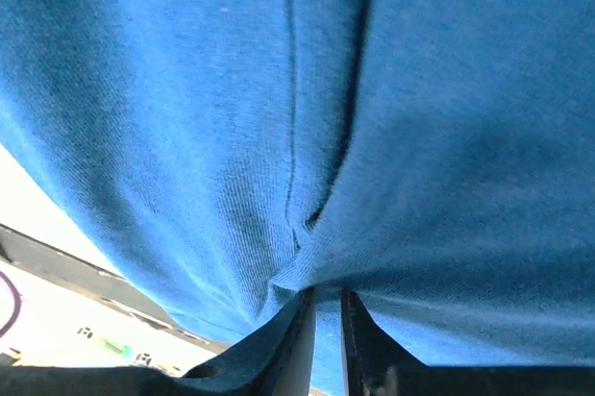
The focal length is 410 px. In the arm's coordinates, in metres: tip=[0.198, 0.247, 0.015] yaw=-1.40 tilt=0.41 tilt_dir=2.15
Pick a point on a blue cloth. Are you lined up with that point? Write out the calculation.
Blue cloth: pixel (450, 157)
Going straight down, the gripper lands at: (328, 292)
Offset right in the image ≈ 0.027 m
Offset up in the image ≈ 0.067 m
Image right, in the arm's axes = (cos(yaw), sin(yaw)) = (cos(-1.40), sin(-1.40)) = (0.170, -0.985)
Image up, in the arm's axes = (-sin(yaw), cos(yaw)) = (0.985, 0.170)
Move = offset right × image right + offset up × image up = 0.027 × (0.170, -0.985) + 0.067 × (0.985, 0.170) = (0.071, -0.015) m
Target = tip + move = (0.198, 0.247) + (0.071, -0.015) = (0.269, 0.232) m
Length of the move = √(0.071² + (-0.015)²) = 0.073 m
Lined up (within 0.02 m)? 0.073 ≥ 0.02, so no
